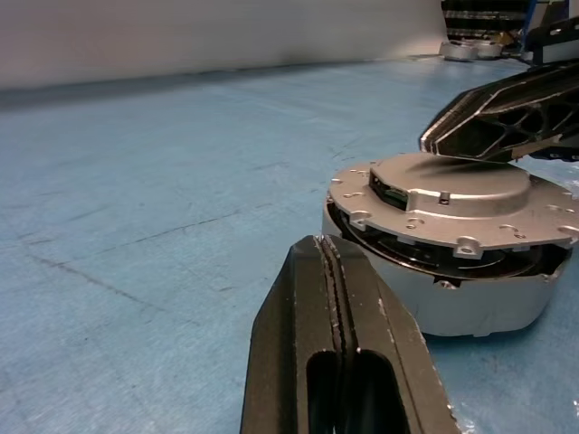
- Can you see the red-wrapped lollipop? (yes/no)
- No
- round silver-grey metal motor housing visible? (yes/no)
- Yes
